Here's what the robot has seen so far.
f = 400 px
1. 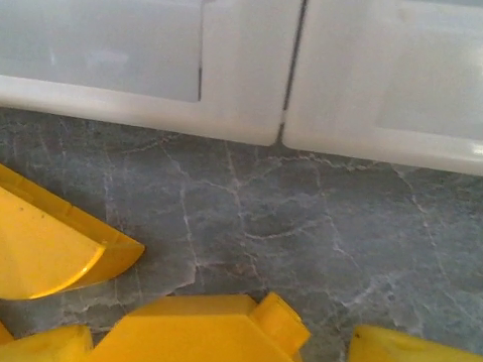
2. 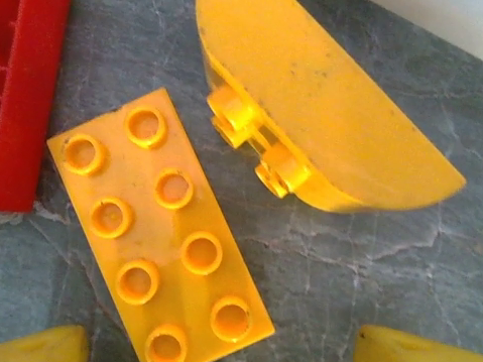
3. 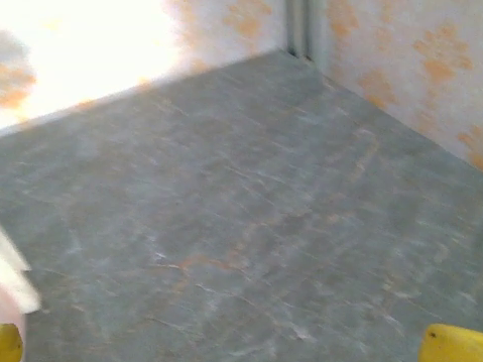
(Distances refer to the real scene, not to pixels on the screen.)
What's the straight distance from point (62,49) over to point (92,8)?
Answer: about 53mm
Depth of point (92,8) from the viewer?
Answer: about 406mm
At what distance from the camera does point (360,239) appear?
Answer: about 242mm
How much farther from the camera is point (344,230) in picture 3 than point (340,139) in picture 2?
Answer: 177mm
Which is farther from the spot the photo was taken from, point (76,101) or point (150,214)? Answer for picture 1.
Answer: point (150,214)
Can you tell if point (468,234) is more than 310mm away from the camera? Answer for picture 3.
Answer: no
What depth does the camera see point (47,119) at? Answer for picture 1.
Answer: about 110mm
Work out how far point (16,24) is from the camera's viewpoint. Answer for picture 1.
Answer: about 70mm
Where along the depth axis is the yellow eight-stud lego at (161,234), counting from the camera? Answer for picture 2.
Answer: about 90mm
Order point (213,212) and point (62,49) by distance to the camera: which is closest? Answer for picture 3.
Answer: point (213,212)
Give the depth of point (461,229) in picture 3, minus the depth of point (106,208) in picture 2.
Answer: 148mm
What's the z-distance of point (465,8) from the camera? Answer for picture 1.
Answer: about 61mm
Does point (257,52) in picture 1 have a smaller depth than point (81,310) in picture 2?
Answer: yes
